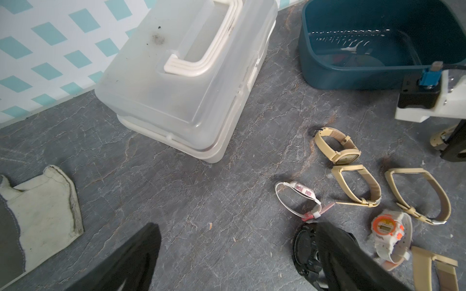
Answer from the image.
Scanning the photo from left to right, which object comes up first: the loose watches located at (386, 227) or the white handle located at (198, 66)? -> The white handle
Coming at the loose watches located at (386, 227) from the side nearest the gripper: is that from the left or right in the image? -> Left
